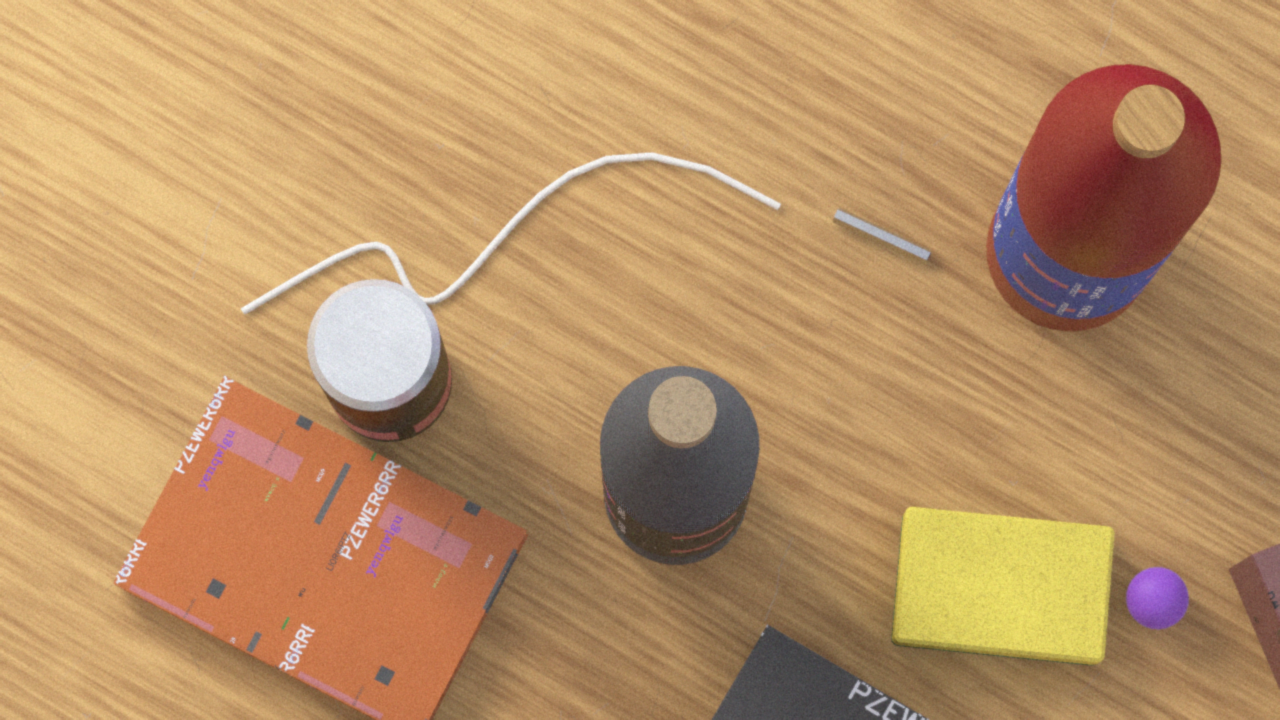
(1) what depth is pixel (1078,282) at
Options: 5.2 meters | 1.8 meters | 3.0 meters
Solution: 1.8 meters
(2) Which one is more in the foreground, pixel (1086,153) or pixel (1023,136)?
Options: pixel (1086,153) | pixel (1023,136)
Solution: pixel (1086,153)
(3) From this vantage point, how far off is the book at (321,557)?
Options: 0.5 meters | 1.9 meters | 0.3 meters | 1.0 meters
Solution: 1.9 meters
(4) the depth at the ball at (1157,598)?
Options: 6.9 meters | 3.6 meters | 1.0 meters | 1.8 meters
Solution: 1.8 meters
